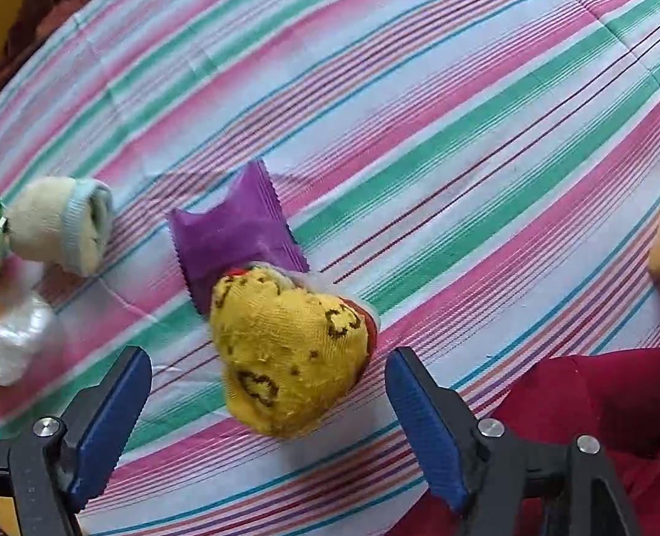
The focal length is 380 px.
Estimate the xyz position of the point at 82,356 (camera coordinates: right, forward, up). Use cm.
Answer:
(-15.1, 19.1, -5.8)

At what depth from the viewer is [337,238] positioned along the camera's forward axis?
17.7cm

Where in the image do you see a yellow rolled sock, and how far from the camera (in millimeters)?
(288,352), 111 millimeters

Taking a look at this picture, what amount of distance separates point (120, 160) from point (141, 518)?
0.756ft

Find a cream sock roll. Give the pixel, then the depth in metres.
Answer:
(61, 225), 0.167 metres

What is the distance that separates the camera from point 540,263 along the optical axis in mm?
158

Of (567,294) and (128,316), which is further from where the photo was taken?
(128,316)

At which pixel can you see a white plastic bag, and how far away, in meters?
[16,335], 0.166 meters

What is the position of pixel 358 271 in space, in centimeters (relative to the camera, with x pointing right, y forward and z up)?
(1.3, 17.3, -0.2)

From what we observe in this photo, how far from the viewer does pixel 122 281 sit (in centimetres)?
19.4

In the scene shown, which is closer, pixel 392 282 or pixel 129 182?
pixel 392 282

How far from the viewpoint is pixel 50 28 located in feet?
0.890

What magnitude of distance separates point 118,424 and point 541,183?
0.199m

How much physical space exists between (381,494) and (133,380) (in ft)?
0.407

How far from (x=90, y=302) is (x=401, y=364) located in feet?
0.618

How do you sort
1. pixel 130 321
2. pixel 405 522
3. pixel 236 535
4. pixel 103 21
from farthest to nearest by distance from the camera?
pixel 103 21
pixel 130 321
pixel 236 535
pixel 405 522

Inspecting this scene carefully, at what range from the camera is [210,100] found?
8.06 inches

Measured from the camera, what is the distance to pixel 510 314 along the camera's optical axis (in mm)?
157

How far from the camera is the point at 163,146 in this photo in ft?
0.676

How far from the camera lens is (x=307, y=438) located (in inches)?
6.41

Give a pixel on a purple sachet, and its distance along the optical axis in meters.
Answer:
(232, 230), 0.156 meters
